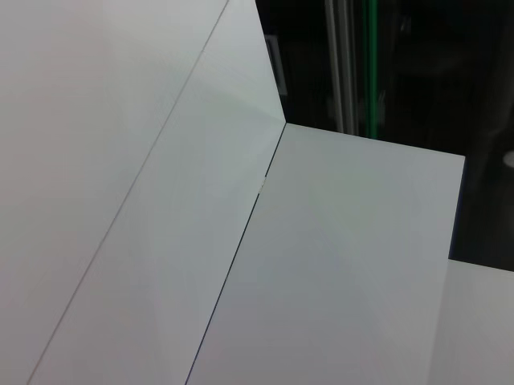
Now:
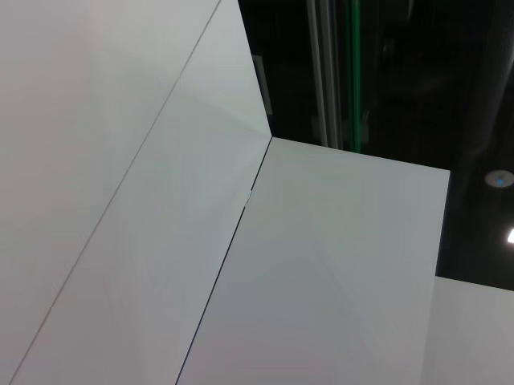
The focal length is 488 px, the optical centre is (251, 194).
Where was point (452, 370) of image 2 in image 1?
[463, 354]
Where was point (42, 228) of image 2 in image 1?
[62, 221]
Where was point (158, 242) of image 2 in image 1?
[174, 230]
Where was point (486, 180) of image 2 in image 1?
[504, 160]
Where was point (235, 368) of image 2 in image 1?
[248, 351]
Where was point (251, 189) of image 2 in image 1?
[265, 176]
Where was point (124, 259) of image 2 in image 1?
[140, 247]
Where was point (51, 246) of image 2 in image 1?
[72, 237]
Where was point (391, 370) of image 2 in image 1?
[401, 356]
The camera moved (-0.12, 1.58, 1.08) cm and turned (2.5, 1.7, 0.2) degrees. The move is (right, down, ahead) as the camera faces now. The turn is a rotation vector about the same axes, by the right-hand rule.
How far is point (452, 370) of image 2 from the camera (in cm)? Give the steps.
Match in image 1: (463, 354)
Lens distortion: small
With the camera's turn undone = (463, 354) rotated by (-2.5, -1.7, -0.2) degrees = (450, 375)
Shift in y = 375 − 370 = 5 px, too small to triangulate
Estimated depth ≈ 138.0 cm
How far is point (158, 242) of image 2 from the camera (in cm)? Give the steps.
Match in image 1: (174, 230)
Lens distortion: small
With the camera's turn undone = (174, 230) rotated by (-2.5, -1.7, -0.2) degrees = (159, 252)
Shift in y = 252 − 242 = 10 px
Pixels from centre = 252 − 194 = 58 px
Depth = (focal length × move down − pixels from centre × move ahead) / shift = (488 × 1.58 − 58 × 1.08) / 10 = (771.04 − 62.64) / 10 = 708.4 / 10 = 70.8 cm
